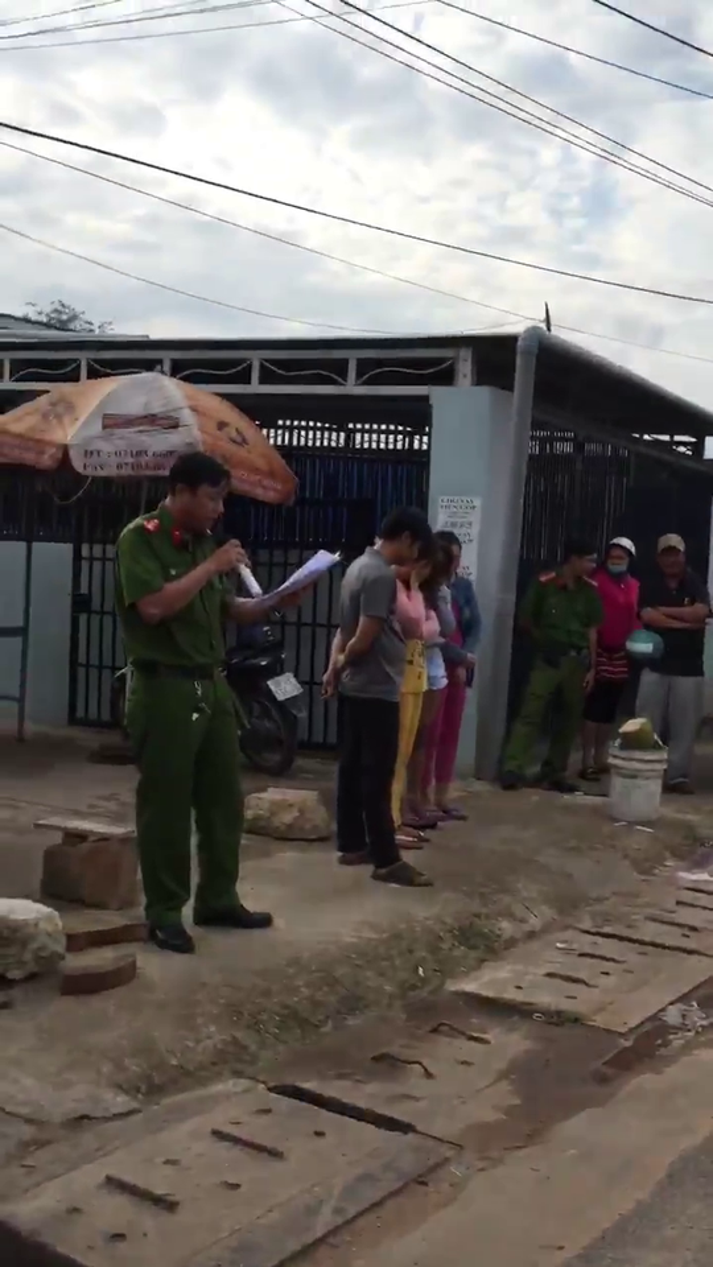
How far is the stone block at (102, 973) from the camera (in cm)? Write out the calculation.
Opposite edges: (59, 977), (137, 964)
Physical span ≈ 27.6 cm
Apparent span = √((137 − 59)² + (977 − 964)²) = 79 px
Focal length ≈ 1410 px
Distance from the camera = focal length × physical span ÷ apparent span = 1410 × 27.6 ÷ 79 = 492.6 cm
